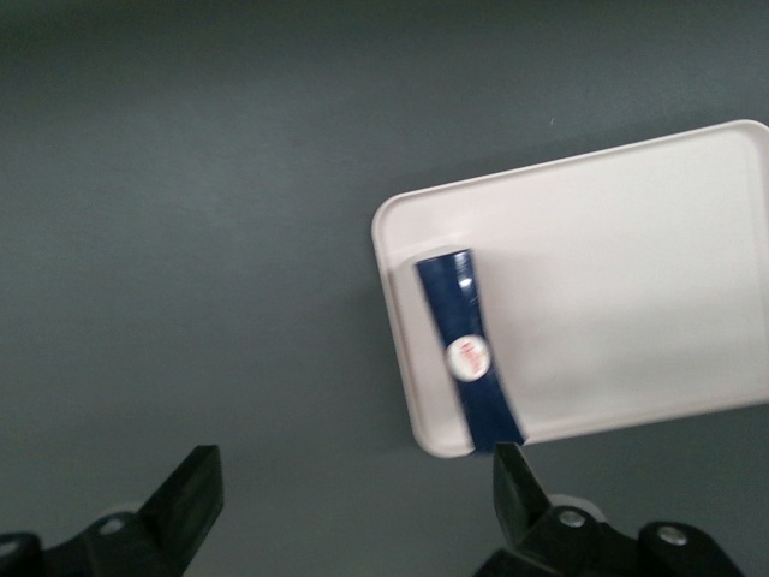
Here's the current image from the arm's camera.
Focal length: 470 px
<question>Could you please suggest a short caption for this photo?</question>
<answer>Blue strip on a pale tray</answer>
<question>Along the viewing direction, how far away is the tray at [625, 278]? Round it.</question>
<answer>It's about 43 cm away.</answer>
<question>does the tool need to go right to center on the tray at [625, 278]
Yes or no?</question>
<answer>Yes.</answer>
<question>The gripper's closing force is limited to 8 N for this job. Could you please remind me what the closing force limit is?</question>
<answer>8 N</answer>
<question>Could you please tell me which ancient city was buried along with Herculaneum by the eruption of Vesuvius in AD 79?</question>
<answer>Pompeii</answer>
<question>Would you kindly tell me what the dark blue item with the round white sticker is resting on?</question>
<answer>It is resting on the pale tray, near one end.</answer>
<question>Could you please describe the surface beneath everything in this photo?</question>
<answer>A plain, dark grey surface</answer>
